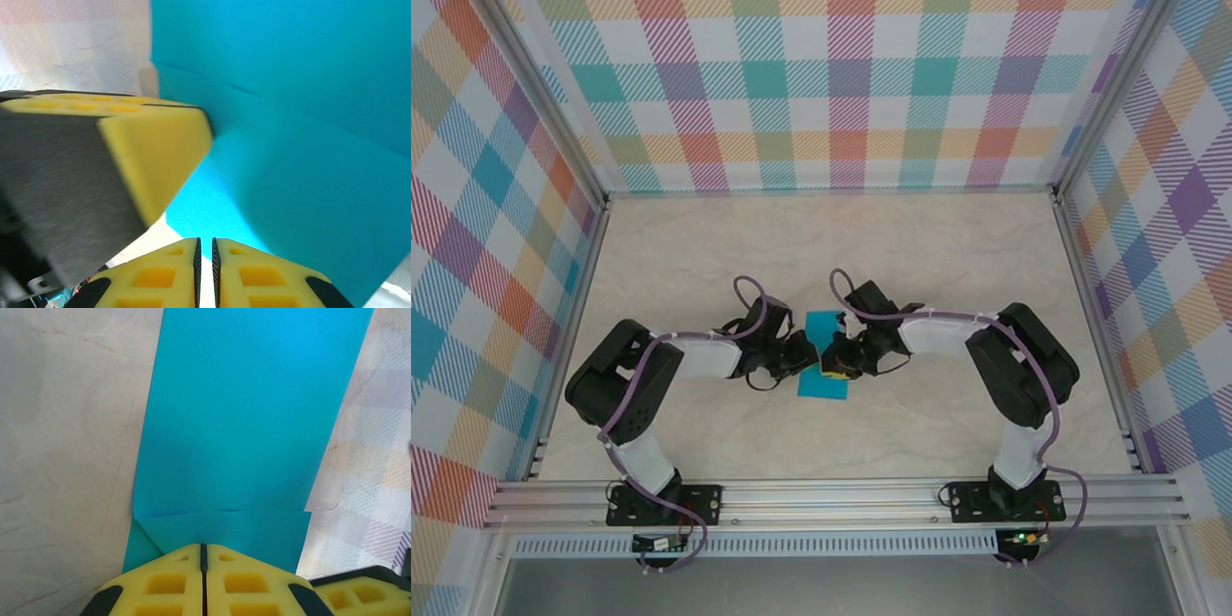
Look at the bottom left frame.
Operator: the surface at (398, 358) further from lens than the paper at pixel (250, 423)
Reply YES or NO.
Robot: YES
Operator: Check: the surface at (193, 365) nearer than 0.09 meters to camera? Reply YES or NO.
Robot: YES
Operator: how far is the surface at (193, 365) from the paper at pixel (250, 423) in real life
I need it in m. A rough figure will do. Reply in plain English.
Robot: The paper at pixel (250, 423) and the surface at (193, 365) are 0.03 meters apart.
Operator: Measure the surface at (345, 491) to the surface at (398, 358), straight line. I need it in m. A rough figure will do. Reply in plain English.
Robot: The vector from the surface at (345, 491) to the surface at (398, 358) has a length of 0.12 meters.
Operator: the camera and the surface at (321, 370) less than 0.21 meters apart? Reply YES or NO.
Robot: YES
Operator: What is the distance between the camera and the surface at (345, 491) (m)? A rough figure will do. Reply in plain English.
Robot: The surface at (345, 491) appears at a camera distance of 0.19 meters.
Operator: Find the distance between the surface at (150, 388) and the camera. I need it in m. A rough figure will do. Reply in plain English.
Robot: In this image, the depth of the surface at (150, 388) is roughly 0.06 meters.
